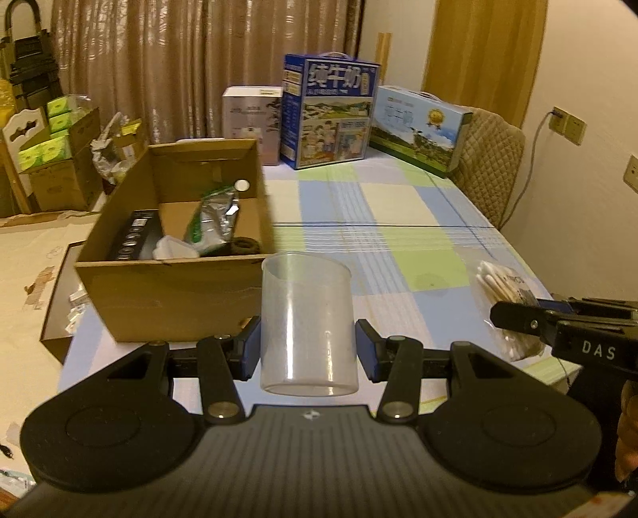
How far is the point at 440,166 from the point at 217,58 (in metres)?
1.31

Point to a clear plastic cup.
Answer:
(307, 322)

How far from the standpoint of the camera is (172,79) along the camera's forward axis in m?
1.35

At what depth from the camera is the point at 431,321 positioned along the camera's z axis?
391mm

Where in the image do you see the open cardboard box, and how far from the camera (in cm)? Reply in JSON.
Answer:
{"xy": [176, 279], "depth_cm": 25.9}

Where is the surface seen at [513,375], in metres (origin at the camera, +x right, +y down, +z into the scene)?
(0.058, 0.035, 0.065)

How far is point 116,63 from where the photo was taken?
1168mm

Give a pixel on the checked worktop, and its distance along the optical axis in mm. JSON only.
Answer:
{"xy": [399, 223], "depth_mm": 580}

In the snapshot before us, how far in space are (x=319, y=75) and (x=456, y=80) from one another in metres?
0.55

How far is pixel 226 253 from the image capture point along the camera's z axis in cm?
42.1

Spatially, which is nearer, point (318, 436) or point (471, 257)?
point (318, 436)

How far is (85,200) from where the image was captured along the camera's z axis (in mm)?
966

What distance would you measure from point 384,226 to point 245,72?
1356mm

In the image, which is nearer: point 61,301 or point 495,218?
point 61,301

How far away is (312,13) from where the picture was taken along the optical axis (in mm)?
1211

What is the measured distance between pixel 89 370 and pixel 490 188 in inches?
50.77

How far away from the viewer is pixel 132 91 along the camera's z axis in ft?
4.36

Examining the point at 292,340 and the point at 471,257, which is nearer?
the point at 292,340

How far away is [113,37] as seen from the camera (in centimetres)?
105.8

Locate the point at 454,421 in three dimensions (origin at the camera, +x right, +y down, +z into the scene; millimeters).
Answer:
(31, 37, 52)
